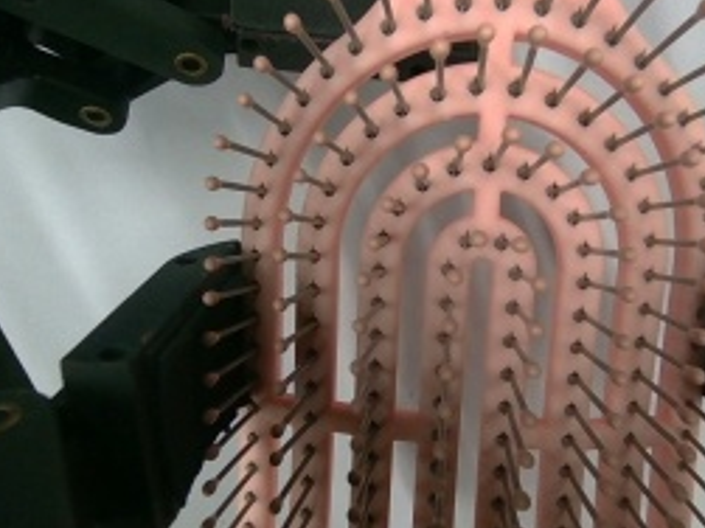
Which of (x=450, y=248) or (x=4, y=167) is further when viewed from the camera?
(x=4, y=167)

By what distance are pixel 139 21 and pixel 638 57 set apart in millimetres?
69

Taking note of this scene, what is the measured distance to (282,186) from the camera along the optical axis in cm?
8.3

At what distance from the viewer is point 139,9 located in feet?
0.295

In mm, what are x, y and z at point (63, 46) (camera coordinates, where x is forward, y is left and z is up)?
(102, 45, 35)

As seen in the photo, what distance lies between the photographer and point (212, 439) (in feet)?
0.274

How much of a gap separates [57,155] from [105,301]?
1.39 inches

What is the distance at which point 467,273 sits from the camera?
0.077 metres

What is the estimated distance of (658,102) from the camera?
2.86 inches

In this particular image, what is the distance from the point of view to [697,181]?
73 mm

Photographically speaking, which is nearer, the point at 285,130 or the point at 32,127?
the point at 285,130

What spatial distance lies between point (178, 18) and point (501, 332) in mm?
65

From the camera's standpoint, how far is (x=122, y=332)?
7.1 centimetres

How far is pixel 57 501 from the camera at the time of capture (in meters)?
0.054

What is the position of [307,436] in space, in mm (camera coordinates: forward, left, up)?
(90, 6, -25)

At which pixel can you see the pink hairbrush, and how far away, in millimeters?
[487,276], 78 millimeters

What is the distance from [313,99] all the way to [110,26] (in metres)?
0.034
